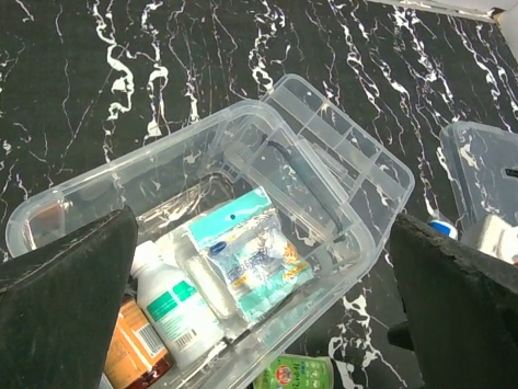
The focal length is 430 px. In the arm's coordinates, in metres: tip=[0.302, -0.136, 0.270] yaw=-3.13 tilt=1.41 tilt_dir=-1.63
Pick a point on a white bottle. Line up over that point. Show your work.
White bottle: at (177, 309)
Where the gripper would land: (152, 327)
Offset right in the picture ≈ 0.016 m
Offset up in the picture ≈ 0.013 m
Picture right, in the arm's axes = (cos(yaw), sin(yaw)) = (cos(-3.13), sin(-3.13)) = (-1.000, -0.012)
Picture up, in the arm's axes = (-sin(yaw), cos(yaw)) = (0.012, -1.000)
Move = offset right × picture right + offset up × picture up = 0.016 × (-1.000, -0.012) + 0.013 × (0.012, -1.000) = (-0.016, -0.013) m
Target = tip + move = (0.302, -0.136) + (-0.016, -0.013) = (0.286, -0.149) m
Length of the move = √((-0.016)² + (-0.013)²) = 0.021 m
Lined up before the move (within 0.02 m)? 0.021 ≥ 0.02, so no
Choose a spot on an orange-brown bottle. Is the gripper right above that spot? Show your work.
Orange-brown bottle: at (133, 346)
Where the gripper would land: (152, 327)
Offset right in the picture ≈ -0.013 m
Offset up in the picture ≈ -0.016 m
Picture right, in the arm's axes = (cos(yaw), sin(yaw)) = (cos(-3.13), sin(-3.13)) = (-1.000, -0.012)
Picture up, in the arm's axes = (-sin(yaw), cos(yaw)) = (0.012, -1.000)
Move = offset right × picture right + offset up × picture up = -0.013 × (-1.000, -0.012) + (-0.016) × (0.012, -1.000) = (0.013, 0.016) m
Target = tip + move = (0.302, -0.136) + (0.013, 0.016) = (0.315, -0.120) m
Length of the move = √(0.013² + 0.016²) = 0.021 m
Lined up (within 0.02 m)? 0.021 ≥ 0.02, so no
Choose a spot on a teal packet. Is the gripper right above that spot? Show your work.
Teal packet: at (253, 253)
Where the gripper would land: (152, 327)
Offset right in the picture ≈ 0.076 m
Offset up in the picture ≈ 0.064 m
Picture right, in the arm's axes = (cos(yaw), sin(yaw)) = (cos(-3.13), sin(-3.13)) = (-1.000, -0.012)
Picture up, in the arm's axes = (-sin(yaw), cos(yaw)) = (0.012, -1.000)
Move = offset right × picture right + offset up × picture up = 0.076 × (-1.000, -0.012) + 0.064 × (0.012, -1.000) = (-0.075, -0.065) m
Target = tip + move = (0.302, -0.136) + (-0.075, -0.065) = (0.227, -0.201) m
Length of the move = √((-0.075)² + (-0.065)²) = 0.099 m
Lined up (within 0.02 m)? 0.099 ≥ 0.02, so no
